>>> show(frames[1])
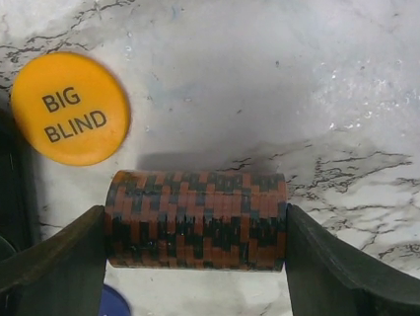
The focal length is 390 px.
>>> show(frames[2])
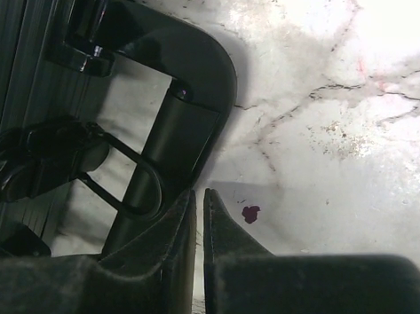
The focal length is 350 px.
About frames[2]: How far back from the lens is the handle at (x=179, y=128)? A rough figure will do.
14cm
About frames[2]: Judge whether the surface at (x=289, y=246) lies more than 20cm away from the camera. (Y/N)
N
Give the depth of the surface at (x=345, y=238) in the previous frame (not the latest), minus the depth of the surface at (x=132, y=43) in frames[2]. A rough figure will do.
7cm
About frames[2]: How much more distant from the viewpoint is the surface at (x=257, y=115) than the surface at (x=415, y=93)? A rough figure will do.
2cm
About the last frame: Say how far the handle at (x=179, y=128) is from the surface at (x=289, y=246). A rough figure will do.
7cm
